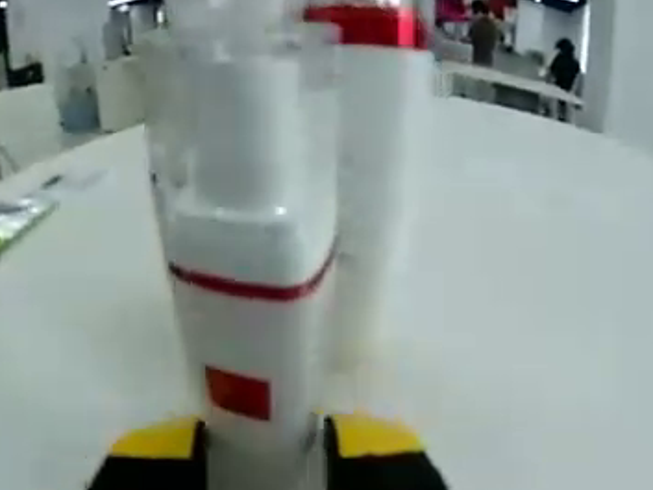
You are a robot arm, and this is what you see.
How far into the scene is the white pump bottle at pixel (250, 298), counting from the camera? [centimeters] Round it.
about 7 centimeters

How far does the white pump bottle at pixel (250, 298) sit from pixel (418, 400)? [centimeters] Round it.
about 10 centimeters

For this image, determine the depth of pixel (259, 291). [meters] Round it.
about 0.07 meters

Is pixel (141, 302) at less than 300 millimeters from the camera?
yes

